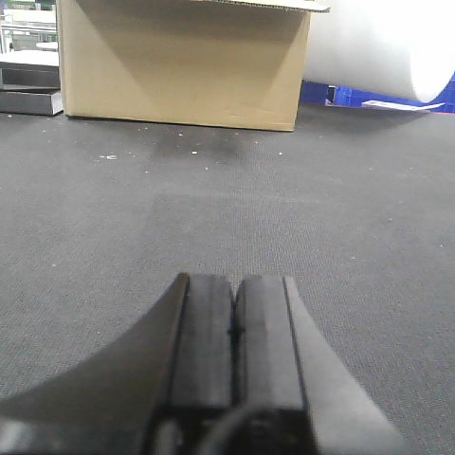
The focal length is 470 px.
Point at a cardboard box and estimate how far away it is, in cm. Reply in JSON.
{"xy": [199, 62], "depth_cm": 85.5}
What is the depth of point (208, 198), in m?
0.562
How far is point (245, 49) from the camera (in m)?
0.857
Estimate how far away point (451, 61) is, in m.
1.144
